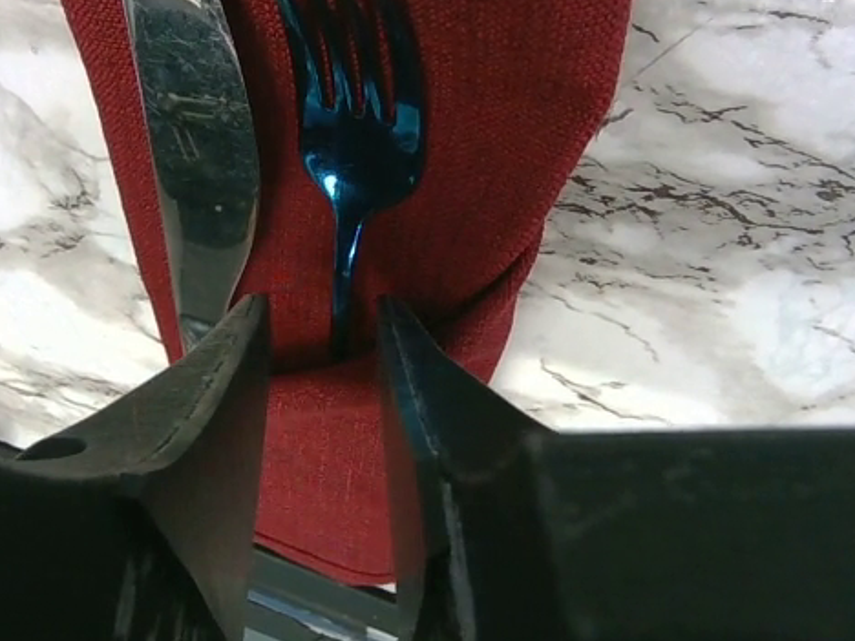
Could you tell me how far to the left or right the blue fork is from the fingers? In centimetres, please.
0.8 cm right.

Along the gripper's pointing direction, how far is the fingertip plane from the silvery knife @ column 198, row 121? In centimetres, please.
Approx. 1.5 cm.

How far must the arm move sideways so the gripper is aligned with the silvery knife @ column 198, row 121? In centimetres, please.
2.1 cm left.

